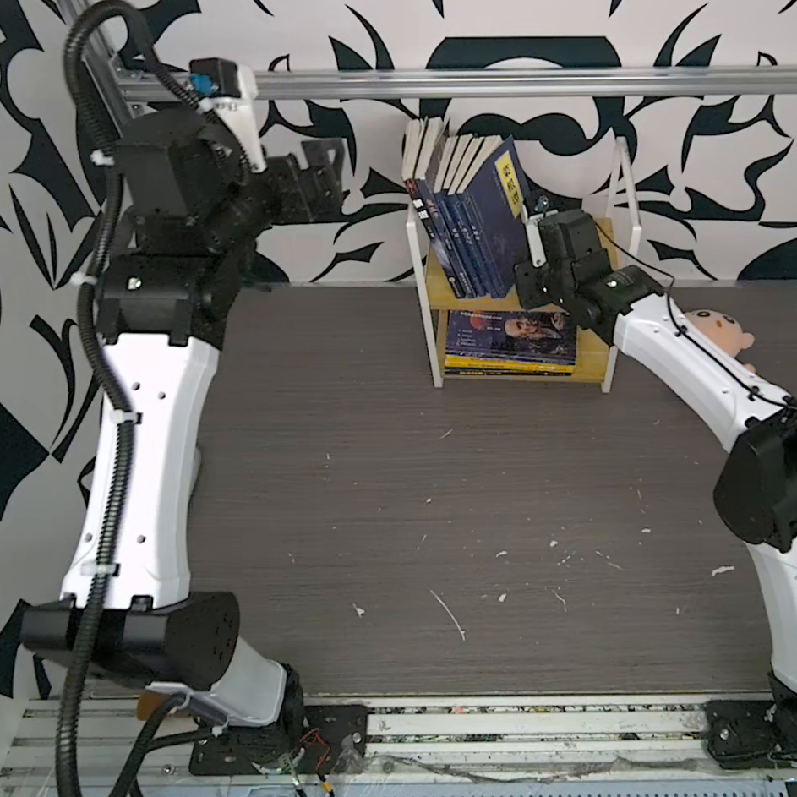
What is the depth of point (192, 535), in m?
0.928
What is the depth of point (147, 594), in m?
0.402
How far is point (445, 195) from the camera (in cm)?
81.6
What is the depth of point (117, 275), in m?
0.452
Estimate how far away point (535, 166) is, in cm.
107.6
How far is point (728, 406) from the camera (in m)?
0.580
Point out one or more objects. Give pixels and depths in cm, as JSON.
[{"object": "purple book orange calligraphy", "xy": [423, 193], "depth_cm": 80.4}]
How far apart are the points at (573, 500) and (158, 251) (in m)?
0.670
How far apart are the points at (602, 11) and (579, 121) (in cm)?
17.4
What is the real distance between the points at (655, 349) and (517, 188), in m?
0.377
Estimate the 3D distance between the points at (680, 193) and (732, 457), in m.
0.695
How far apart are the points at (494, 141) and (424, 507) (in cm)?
53.5
